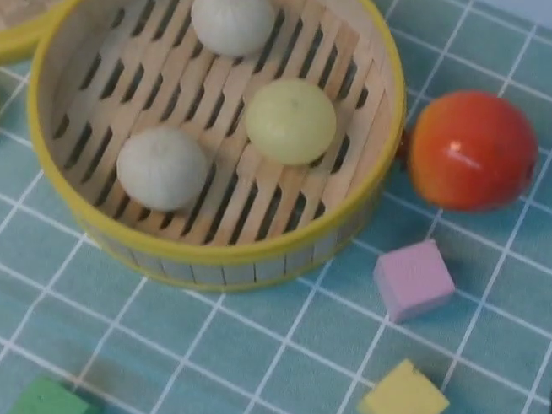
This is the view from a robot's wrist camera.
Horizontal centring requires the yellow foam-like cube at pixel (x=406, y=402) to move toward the left.
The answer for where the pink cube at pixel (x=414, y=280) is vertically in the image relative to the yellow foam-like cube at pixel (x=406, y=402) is up.
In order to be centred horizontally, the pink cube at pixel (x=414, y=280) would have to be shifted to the left.
